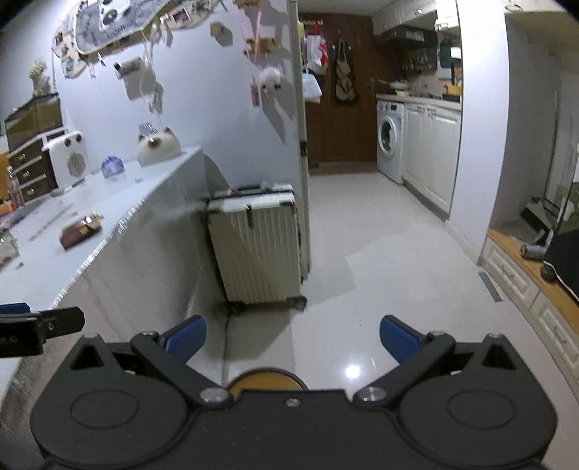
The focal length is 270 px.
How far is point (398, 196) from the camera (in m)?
2.344
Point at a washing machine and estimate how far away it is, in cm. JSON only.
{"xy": [391, 113], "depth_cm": 235.8}
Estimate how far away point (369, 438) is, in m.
0.042
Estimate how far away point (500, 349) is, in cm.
6.9
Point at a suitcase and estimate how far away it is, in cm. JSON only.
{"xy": [254, 230], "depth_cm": 102.3}
